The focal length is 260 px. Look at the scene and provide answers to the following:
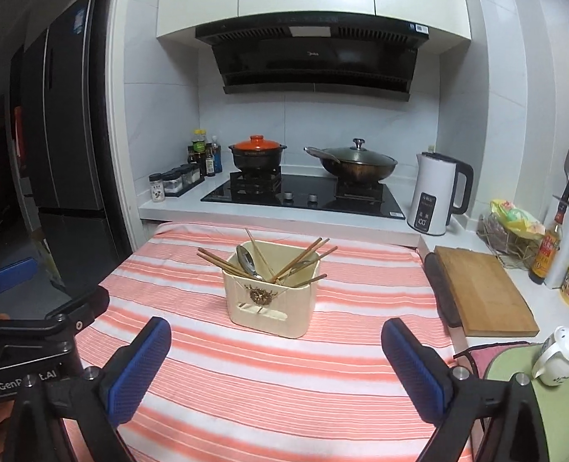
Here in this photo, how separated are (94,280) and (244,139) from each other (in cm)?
115.1

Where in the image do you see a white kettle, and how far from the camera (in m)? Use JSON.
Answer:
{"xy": [435, 200], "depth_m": 0.663}

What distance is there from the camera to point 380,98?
3.480 feet

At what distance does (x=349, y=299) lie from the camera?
1.777 feet

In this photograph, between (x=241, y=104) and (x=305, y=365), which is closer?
(x=305, y=365)

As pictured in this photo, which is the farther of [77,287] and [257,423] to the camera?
[77,287]

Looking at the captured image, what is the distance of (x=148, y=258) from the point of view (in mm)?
671

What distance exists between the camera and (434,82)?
0.948 meters

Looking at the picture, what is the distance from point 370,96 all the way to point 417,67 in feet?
1.012

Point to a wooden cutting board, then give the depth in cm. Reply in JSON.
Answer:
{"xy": [483, 287], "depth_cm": 43.9}

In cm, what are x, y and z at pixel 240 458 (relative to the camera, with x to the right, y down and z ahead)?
(-5.6, 30.5, 23.8)

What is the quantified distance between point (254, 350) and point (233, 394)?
99 millimetres

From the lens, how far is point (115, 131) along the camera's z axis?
2.314 ft

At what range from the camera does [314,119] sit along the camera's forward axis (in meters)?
1.179

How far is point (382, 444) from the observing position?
248mm

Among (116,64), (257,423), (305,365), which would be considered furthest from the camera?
(116,64)

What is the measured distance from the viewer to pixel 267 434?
276mm

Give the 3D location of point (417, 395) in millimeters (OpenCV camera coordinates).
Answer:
(52, 62, 73)

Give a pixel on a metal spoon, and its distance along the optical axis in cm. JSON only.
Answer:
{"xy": [247, 260], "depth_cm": 49.6}

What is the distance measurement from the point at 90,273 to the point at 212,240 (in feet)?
3.066

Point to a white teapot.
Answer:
(562,354)
